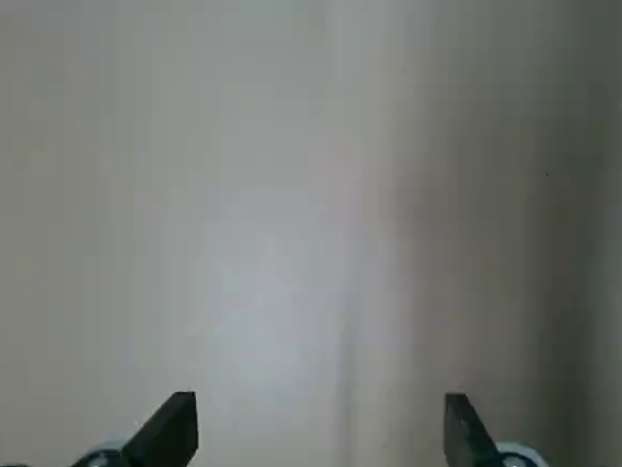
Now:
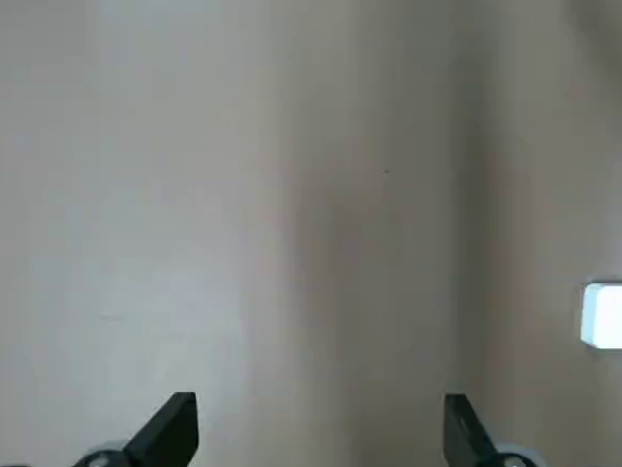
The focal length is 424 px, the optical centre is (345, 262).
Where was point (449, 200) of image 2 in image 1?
[606, 202]
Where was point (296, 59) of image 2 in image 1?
[487, 76]
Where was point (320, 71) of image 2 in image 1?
[505, 87]
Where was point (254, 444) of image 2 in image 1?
[416, 388]
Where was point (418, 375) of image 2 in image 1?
[559, 350]
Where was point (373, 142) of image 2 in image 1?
[544, 148]
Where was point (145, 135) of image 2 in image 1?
[361, 134]
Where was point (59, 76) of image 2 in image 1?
[305, 87]
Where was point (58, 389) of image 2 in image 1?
[276, 323]
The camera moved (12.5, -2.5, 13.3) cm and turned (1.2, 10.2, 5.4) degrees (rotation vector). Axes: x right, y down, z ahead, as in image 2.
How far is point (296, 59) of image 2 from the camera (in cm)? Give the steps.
In image 1: (487, 76)
Lens distortion: small
With the camera's turn undone = (487, 76) rotated by (-1.2, -10.2, -5.4) degrees = (390, 85)
Parallax in x = 390 - 296 = 94 px
Pixels from centre = 390 - 345 = 45 px
Depth = (focal length * move right - pixels from centre * move ahead) / parallax = (424 * 12.5 - 45 * 13.3) / 94 = (5300 - 598.5) / 94 = 4701.5 / 94 = 50.0 cm
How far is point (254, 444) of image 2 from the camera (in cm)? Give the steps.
In image 1: (416, 388)
Lens distortion: small
With the camera's turn undone = (416, 388) rotated by (-1.2, -10.2, -5.4) degrees = (352, 392)
Parallax in x = 352 - 254 = 98 px
Pixels from centre = 352 - 345 = 7 px
Depth = (focal length * move right - pixels from centre * move ahead) / parallax = (424 * 12.5 - 7 * 13.3) / 98 = (5300 - 93.1) / 98 = 5206.9 / 98 = 53.1 cm
